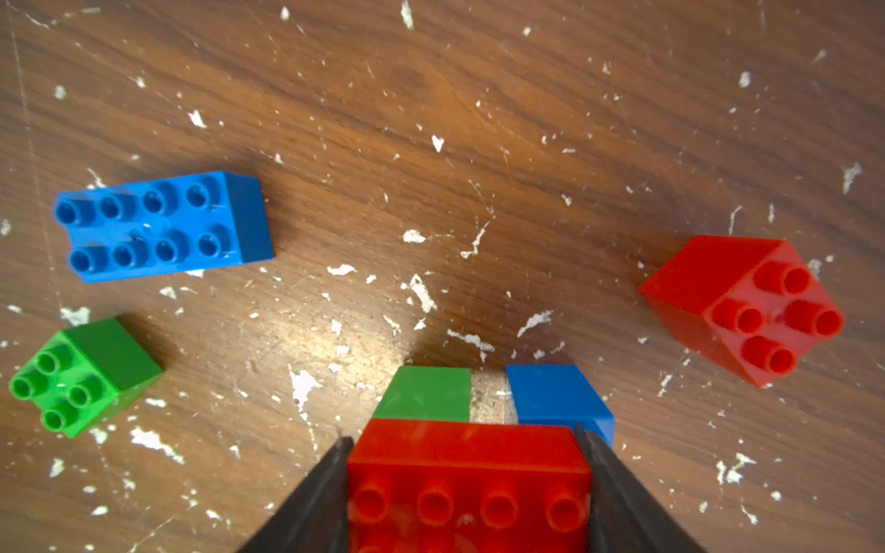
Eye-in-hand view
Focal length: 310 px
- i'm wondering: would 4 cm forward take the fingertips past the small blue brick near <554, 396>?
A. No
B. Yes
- B
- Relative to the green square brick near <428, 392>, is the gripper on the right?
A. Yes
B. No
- A
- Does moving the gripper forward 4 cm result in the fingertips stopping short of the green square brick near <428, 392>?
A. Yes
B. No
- B
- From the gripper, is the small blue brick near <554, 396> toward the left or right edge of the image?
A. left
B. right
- B
